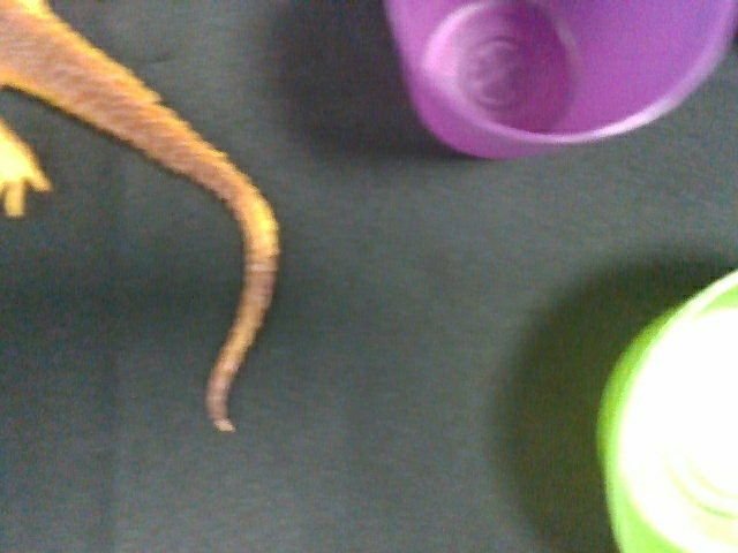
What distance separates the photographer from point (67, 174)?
23.9 cm

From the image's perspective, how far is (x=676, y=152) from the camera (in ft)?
0.773

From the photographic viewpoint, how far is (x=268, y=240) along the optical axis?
235mm

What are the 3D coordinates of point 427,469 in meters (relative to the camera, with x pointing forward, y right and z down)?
(0.238, 0.019, 0.065)

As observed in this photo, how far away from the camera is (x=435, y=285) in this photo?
0.237 m

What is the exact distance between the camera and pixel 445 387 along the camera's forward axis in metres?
0.237

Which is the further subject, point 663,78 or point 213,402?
point 213,402

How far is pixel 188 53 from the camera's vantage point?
23.8 centimetres

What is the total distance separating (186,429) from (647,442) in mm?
154

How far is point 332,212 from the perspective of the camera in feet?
0.780

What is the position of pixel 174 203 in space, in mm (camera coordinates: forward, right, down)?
(239, -67, -25)

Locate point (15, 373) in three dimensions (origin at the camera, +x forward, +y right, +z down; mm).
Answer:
(241, -121, 33)

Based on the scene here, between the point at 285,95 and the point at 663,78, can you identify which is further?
the point at 285,95

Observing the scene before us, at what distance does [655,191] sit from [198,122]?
0.155 m

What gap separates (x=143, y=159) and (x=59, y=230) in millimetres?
37

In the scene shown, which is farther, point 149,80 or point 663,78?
point 149,80

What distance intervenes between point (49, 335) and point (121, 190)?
5.5cm

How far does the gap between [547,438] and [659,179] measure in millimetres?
95

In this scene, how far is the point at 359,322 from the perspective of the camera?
0.238m

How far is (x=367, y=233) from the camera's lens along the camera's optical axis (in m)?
0.237

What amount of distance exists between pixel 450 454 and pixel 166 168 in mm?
136
